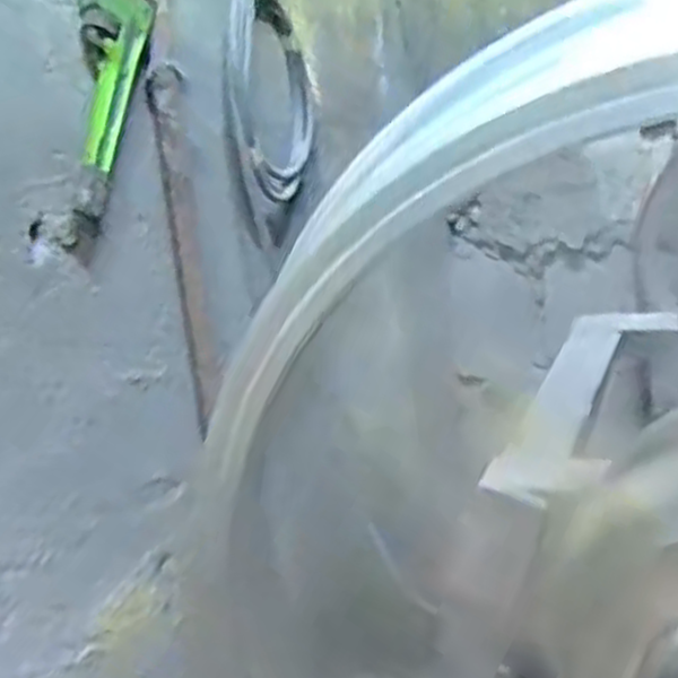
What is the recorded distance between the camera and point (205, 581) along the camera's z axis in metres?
0.93

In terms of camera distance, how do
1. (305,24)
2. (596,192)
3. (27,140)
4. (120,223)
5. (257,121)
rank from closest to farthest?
1. (27,140)
2. (120,223)
3. (257,121)
4. (305,24)
5. (596,192)

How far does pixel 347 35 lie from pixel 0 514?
64.9 cm

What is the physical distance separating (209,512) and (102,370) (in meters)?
0.23

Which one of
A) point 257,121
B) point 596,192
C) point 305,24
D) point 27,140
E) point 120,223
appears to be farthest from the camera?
point 596,192

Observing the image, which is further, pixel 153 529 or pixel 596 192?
pixel 596 192

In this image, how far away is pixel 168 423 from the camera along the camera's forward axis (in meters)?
0.85

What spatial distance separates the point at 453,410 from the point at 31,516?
65.2 centimetres

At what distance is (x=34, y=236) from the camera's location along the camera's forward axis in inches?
26.89

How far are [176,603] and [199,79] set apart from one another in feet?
1.67

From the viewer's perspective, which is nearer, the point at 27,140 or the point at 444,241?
the point at 27,140

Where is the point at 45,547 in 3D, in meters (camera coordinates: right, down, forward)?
(-0.236, 0.168, 0.715)

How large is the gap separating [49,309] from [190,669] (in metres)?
0.43

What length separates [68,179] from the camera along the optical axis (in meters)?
0.70

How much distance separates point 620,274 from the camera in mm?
1153

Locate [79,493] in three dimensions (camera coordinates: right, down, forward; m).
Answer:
(-0.220, 0.131, 0.755)

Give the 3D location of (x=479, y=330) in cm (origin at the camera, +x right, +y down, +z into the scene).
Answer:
(18.7, -1.2, 120.0)

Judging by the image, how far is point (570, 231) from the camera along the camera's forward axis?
3.725 ft

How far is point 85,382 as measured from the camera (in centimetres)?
74.5

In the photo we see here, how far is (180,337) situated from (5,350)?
204 mm

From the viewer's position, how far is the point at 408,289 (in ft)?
3.83

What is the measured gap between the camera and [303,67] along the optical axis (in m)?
1.00
